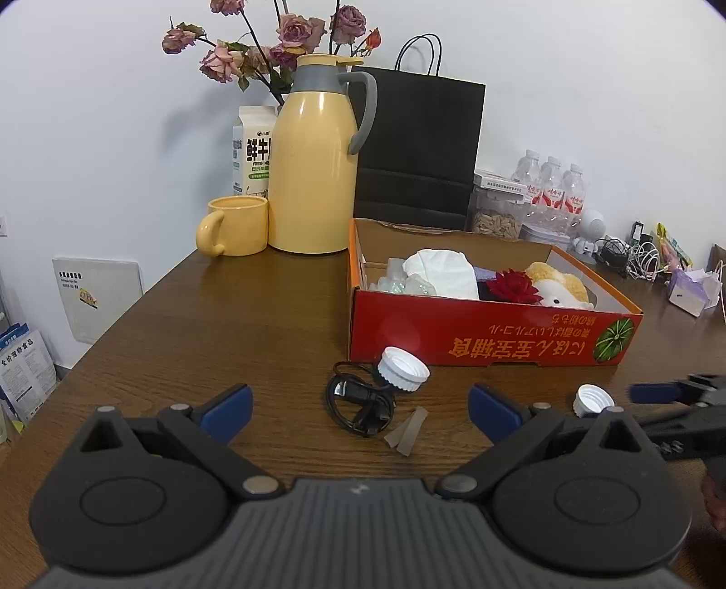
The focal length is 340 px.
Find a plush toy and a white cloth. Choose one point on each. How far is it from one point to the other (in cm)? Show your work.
Plush toy: pixel (538, 271), depth ~ 36.8 cm
White cloth: pixel (447, 268), depth ~ 36.4 cm
Gap across the image ~ 11.8 cm
Depth gap = 36.8 - 36.4 = 0.4 cm
Total distance = sqrt(gap across the image**2 + depth gap**2) = sqrt(11.8**2 + 0.4**2) = 11.8 cm
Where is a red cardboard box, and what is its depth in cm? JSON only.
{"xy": [447, 332], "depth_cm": 27.8}
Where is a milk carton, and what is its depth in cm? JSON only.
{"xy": [255, 121], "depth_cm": 50.3}
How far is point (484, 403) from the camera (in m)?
0.118
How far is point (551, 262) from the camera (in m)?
0.480
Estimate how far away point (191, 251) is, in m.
0.789
